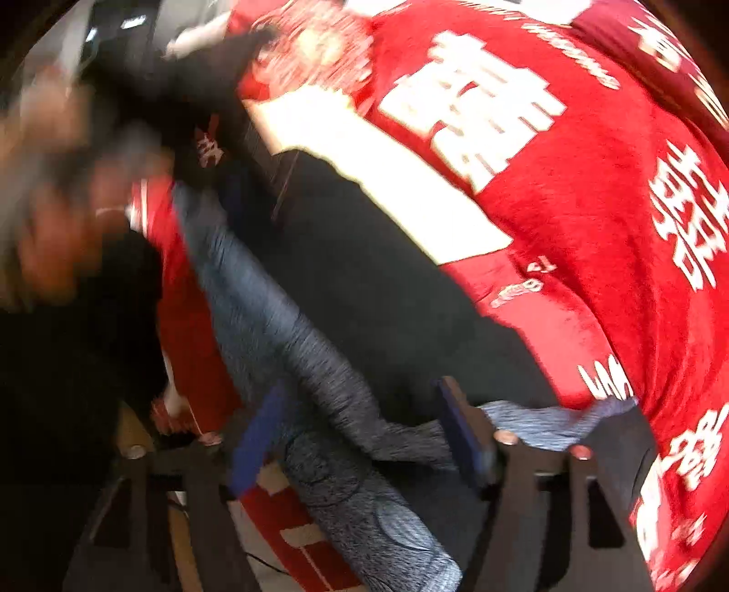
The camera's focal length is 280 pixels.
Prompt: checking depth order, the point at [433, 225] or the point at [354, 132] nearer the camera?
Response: the point at [433, 225]

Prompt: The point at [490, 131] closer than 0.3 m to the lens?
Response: no

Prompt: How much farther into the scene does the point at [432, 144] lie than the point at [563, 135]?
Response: about 0.144 m

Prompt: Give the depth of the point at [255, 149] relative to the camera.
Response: about 0.106 m

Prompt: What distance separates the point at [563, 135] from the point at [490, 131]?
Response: about 0.148 m

